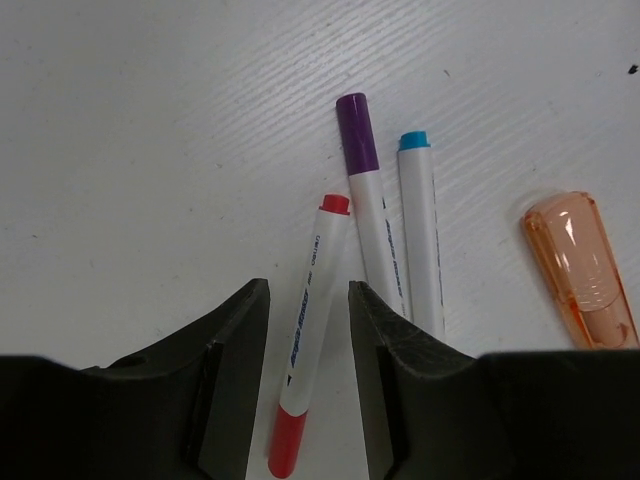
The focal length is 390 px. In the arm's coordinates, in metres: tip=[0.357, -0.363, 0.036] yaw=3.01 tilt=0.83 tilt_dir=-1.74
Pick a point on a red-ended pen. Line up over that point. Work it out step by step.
Red-ended pen: at (332, 217)
Going straight down, the gripper lands at: (307, 282)
Error right in the picture ≈ 0.010 m
Error up in the picture ≈ 0.028 m
Picture right, in the arm's axes = (cos(yaw), sin(yaw)) = (cos(3.01), sin(3.01)) = (-0.991, 0.131)
Picture up, in the arm's axes = (-sin(yaw), cos(yaw)) = (-0.131, -0.991)
Move = error right · picture right + error up · picture up = 0.010 · (-0.991, 0.131) + 0.028 · (-0.131, -0.991) = (-0.014, -0.026) m
New position = tip + move = (0.357, -0.363) + (-0.014, -0.026) = (0.343, -0.389) m
Length of the move = √((-0.014)² + (-0.026)²) = 0.030 m
Lined up before the move (within 0.02 m)? 0.030 ≥ 0.02, so no
